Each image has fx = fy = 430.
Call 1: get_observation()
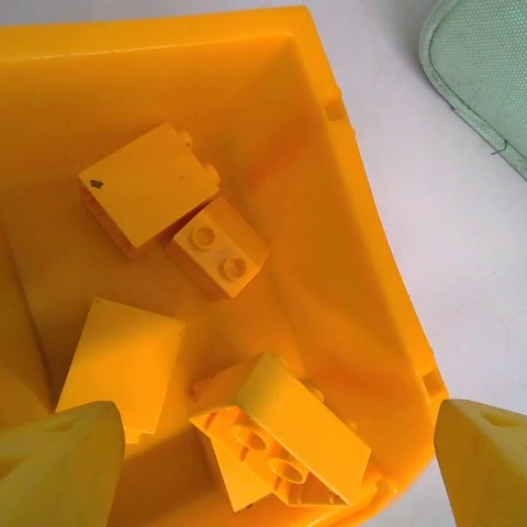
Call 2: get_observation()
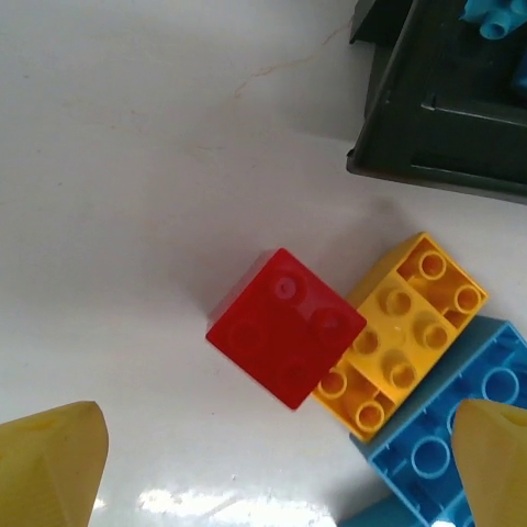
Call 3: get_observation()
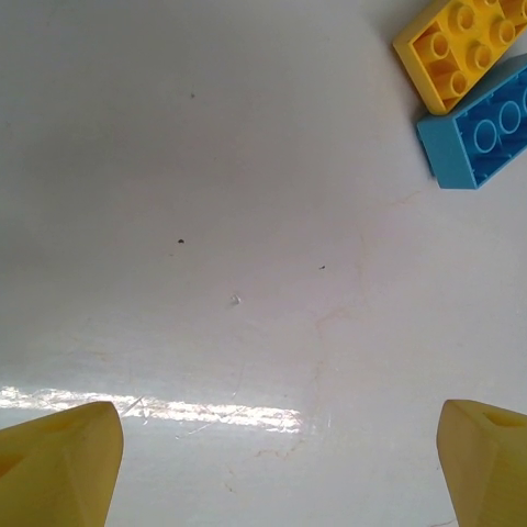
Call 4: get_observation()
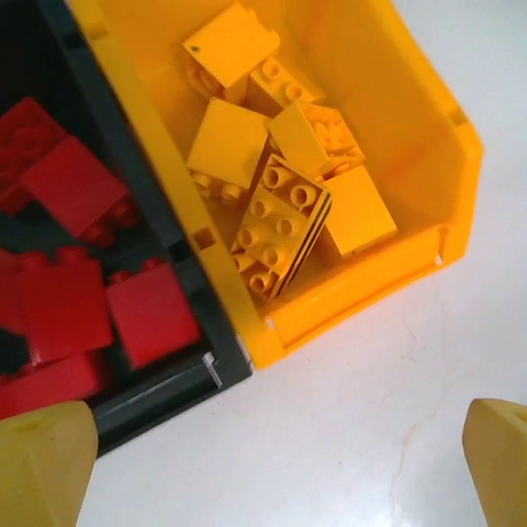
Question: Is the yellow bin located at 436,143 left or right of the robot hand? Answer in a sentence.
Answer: The yellow bin located at 436,143 lies to the gripper's right.

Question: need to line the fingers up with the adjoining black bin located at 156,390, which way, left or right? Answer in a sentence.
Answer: With respect to the fingers, the adjoining black bin located at 156,390 is located on the left.

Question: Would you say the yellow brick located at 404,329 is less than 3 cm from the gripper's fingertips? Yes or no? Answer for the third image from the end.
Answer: no

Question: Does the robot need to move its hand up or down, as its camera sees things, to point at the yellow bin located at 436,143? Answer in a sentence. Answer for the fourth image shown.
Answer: Per the wrist feed, pointing the jaws at the yellow bin located at 436,143 needs a move up.

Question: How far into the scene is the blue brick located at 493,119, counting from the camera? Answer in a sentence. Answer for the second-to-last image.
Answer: The camera is separated from the blue brick located at 493,119 by 17.4 cm.

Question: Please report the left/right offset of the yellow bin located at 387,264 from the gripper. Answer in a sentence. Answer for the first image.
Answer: The sideways correction needed to align the end effector with the yellow bin located at 387,264 is 3.3 cm right.

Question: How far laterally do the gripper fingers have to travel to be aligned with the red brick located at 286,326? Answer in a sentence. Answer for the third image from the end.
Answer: Seen from the wrist camera, the red brick located at 286,326 is offset from the fingertips by 0.2 cm right.

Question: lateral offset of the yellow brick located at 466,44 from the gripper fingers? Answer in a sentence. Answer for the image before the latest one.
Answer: Relative to the jaws, the side-to-side position of the yellow brick located at 466,44 is 7.2 cm right.

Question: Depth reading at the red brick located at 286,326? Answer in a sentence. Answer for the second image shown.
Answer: From where the picture was taken, the red brick located at 286,326 is about 11.1 cm away.

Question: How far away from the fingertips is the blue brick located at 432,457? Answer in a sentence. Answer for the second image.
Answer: The blue brick located at 432,457 lies roughly 7.1 cm from the fingertips.

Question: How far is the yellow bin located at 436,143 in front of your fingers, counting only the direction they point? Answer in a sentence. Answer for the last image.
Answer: Only counting the approach direction, the yellow bin located at 436,143 is forward of the fingertip plane by 12.0 cm.

